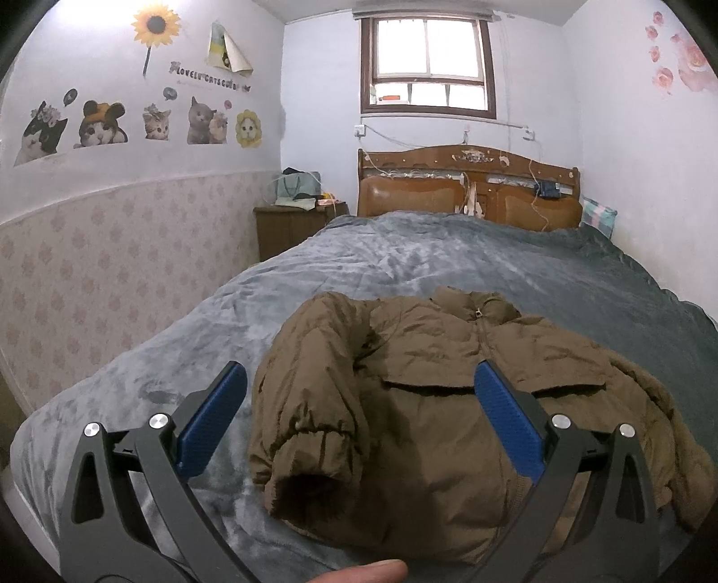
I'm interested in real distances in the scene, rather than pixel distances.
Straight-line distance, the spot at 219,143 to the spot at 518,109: 2.19 m.
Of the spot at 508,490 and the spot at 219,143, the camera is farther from the spot at 219,143.
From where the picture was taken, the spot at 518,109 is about 1.54 m away.
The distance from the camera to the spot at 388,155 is 1.90 m.
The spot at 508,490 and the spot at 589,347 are 0.32 m apart.
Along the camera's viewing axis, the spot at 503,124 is 1.62 m out.
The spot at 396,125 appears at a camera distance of 1.83 m.
